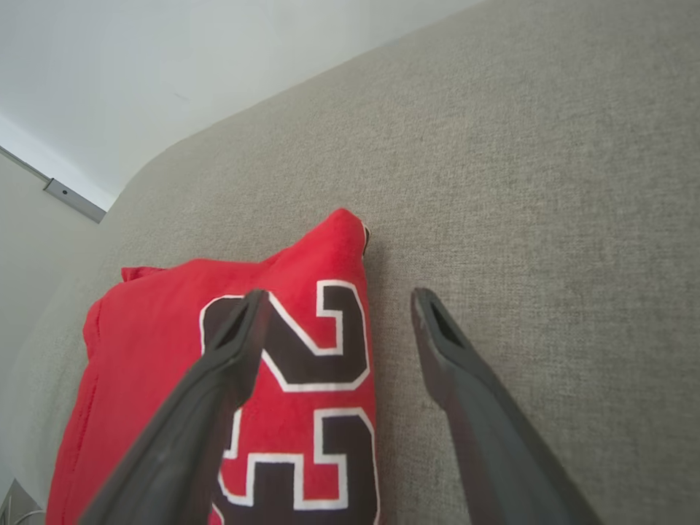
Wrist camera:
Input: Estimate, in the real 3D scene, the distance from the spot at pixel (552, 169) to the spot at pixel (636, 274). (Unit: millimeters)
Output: 55 mm.
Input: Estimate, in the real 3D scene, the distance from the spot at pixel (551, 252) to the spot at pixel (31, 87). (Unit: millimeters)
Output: 1023 mm.
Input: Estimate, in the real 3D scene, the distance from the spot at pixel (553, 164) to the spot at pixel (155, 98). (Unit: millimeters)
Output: 745 mm.
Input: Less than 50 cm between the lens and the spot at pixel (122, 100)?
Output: No.
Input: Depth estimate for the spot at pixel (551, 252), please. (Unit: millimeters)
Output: 132 mm.
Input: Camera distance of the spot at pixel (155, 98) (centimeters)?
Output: 67.3 cm.
